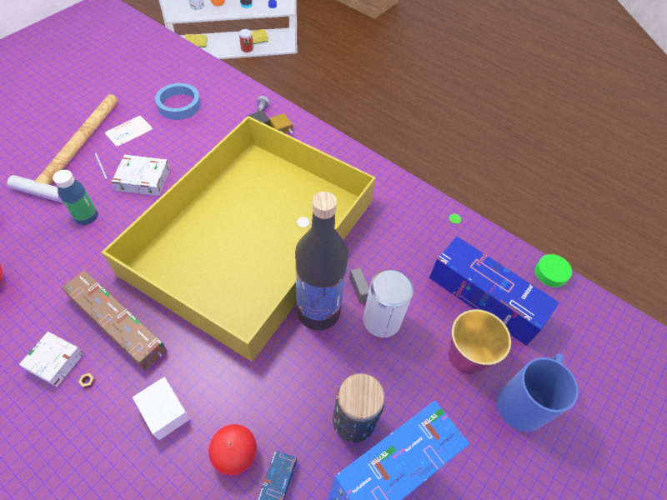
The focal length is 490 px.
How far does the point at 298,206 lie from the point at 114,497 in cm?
57.3

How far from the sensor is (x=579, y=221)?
2165 millimetres

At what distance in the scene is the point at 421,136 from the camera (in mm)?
2412

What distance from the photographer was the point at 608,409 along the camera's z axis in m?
0.788

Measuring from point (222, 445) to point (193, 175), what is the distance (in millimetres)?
499

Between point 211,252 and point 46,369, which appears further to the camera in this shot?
point 211,252

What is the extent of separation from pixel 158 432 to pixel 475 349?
51.3cm

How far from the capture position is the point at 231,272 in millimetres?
889

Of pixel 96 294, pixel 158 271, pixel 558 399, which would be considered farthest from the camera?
pixel 158 271

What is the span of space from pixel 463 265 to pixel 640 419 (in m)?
0.363

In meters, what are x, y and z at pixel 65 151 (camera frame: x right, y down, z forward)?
(-0.544, -0.201, 1.002)

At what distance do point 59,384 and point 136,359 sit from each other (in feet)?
0.427

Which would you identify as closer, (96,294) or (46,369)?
(46,369)

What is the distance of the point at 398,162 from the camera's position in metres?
2.306

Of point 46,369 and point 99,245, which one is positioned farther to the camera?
point 99,245

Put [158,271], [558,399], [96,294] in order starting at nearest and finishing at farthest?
[558,399]
[96,294]
[158,271]

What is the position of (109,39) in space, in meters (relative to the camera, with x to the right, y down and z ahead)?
(-0.568, -0.534, 1.251)

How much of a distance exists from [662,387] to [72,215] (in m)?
1.068

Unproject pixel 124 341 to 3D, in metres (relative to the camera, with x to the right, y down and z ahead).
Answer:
(-0.327, 0.143, 0.773)

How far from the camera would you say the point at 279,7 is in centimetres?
255.8

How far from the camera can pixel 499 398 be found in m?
0.774

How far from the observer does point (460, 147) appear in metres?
2.381

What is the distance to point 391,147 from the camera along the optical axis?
7.747ft
